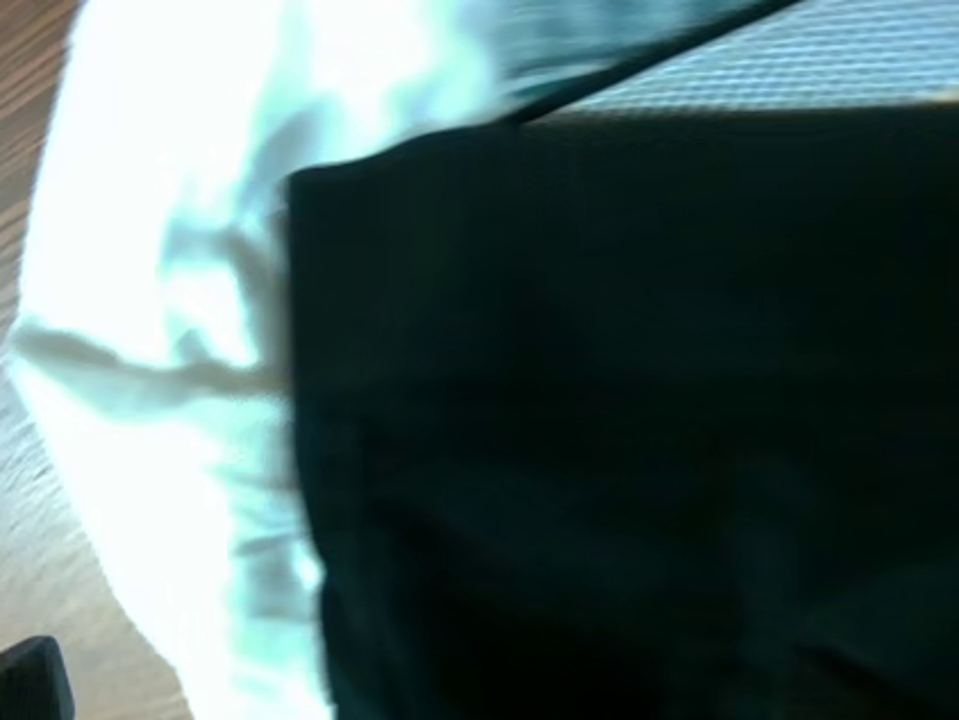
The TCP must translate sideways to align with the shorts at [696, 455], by 4.0 cm right.
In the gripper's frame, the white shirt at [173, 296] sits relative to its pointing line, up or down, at 3.3 cm up.
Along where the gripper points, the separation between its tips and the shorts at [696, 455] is 2.9 cm.
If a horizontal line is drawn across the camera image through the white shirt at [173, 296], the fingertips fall below it.
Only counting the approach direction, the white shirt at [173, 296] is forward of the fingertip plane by 5.9 cm.
